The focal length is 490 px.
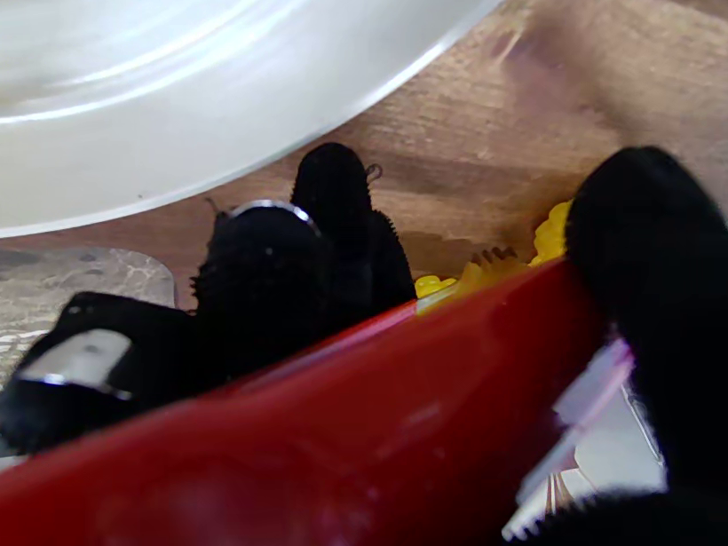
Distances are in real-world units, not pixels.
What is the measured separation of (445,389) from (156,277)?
0.174 m

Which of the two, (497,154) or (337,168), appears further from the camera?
(497,154)

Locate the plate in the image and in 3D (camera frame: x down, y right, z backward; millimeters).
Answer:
[146,90], at (-42, -49, -105)

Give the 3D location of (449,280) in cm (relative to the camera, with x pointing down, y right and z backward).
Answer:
(0.4, 4.1, -24.2)

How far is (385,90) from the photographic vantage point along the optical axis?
0.314 ft

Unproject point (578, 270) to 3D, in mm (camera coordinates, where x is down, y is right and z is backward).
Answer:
(-1, 35, -84)

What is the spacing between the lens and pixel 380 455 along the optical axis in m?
0.060

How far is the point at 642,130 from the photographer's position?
0.565 ft

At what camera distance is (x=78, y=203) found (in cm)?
10.6

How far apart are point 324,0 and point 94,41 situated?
0.051m

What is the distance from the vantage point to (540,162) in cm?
17.7

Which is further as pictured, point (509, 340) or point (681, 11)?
point (681, 11)

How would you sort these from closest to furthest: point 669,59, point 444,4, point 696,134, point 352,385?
point 352,385 < point 444,4 < point 669,59 < point 696,134

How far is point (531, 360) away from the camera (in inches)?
2.97

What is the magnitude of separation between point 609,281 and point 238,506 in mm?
60

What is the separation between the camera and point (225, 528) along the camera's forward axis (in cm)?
5.1

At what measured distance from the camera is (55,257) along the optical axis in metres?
0.178

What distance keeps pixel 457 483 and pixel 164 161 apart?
0.088 meters
